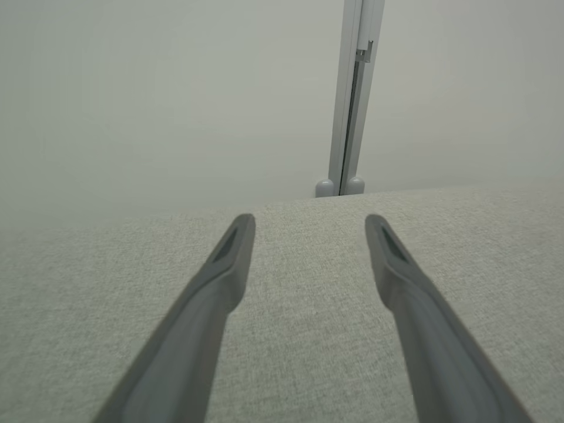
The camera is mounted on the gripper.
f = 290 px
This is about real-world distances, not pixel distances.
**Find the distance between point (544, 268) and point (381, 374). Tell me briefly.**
Estimated: 16.0 centimetres.

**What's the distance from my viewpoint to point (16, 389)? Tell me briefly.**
I'd say 14.8 centimetres.

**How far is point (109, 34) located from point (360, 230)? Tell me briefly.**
It comes to 45.4 centimetres.

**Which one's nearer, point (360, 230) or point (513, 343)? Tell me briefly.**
The nearer one is point (513, 343).

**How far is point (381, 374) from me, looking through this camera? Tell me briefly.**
14.0 centimetres from the camera.

